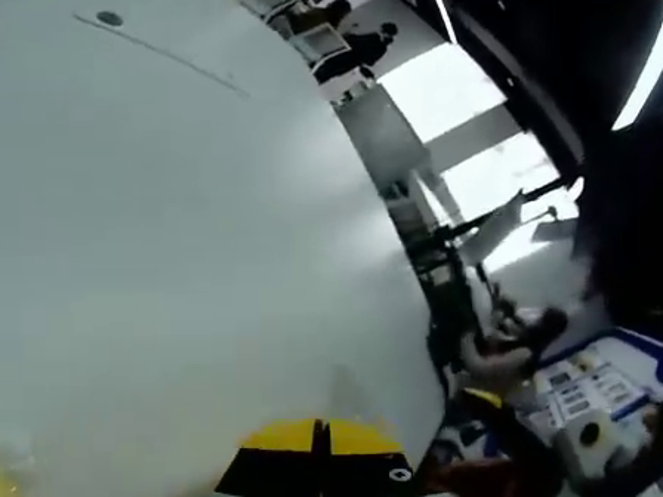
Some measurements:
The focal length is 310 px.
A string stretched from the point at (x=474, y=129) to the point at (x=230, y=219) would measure seventeen feet.
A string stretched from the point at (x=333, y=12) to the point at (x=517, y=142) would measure eleven feet.
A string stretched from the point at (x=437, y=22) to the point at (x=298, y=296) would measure twenty feet.
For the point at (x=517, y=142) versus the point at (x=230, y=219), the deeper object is the point at (x=517, y=142).
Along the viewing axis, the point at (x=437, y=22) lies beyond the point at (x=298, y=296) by thirteen feet.
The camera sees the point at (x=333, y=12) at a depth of eight feet.
